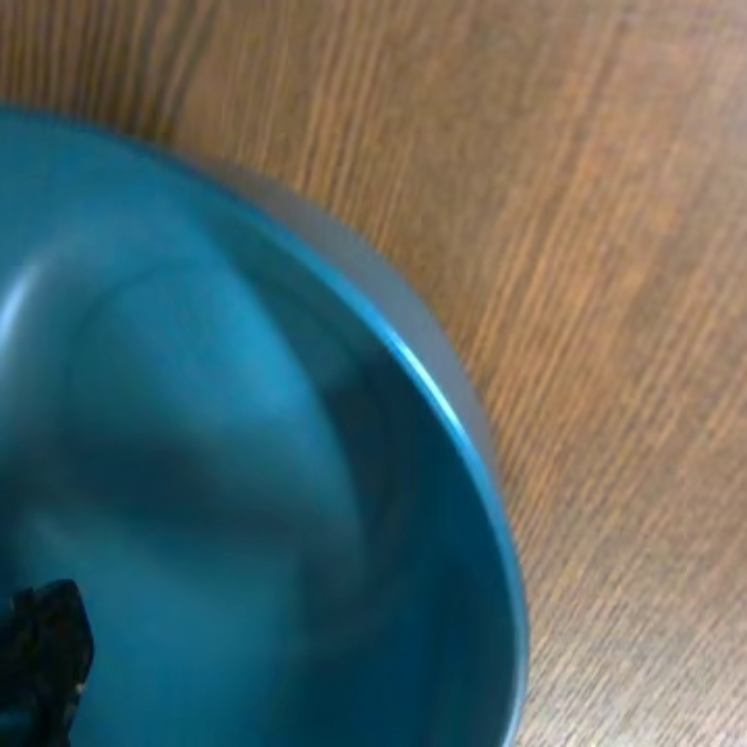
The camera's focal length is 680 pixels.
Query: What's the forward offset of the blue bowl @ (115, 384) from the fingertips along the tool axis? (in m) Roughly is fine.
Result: 0.09 m
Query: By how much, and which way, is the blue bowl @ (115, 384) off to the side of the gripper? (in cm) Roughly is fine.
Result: Left 8 cm
